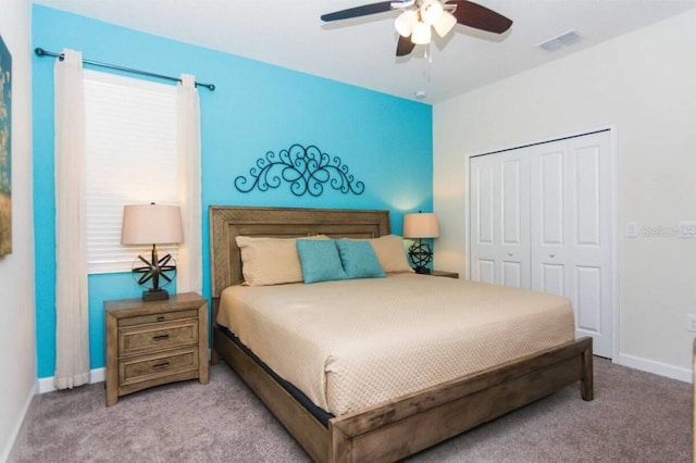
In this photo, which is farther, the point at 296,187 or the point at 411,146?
the point at 411,146

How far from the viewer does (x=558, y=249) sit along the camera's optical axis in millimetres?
3570

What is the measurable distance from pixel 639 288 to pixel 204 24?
3963 mm

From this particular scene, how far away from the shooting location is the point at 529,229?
3818 mm

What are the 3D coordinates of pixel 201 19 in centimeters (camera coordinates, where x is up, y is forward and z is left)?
(158, 281, 109)

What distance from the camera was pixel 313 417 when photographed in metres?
1.63

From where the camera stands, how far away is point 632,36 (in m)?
3.00

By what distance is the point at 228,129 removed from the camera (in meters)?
3.38

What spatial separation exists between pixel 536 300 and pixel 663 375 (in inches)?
56.8

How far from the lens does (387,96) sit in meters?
4.39

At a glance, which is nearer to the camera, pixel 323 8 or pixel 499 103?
pixel 323 8

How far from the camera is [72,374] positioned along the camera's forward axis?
261 cm

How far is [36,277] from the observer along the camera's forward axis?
8.51ft

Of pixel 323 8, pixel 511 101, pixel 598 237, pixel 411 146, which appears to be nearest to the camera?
pixel 323 8

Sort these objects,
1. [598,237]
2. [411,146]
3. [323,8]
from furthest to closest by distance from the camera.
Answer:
[411,146] > [598,237] > [323,8]

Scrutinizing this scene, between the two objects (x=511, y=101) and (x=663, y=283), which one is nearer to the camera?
(x=663, y=283)

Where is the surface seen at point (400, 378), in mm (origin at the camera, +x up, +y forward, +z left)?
(-641, 1647, -230)

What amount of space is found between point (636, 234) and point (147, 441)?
12.0ft

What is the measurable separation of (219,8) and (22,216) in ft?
6.12

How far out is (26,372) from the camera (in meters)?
2.28

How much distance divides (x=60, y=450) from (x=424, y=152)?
425cm

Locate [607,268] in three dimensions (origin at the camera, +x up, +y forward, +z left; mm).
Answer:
(-319, 3215, -2203)

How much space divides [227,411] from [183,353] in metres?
0.58
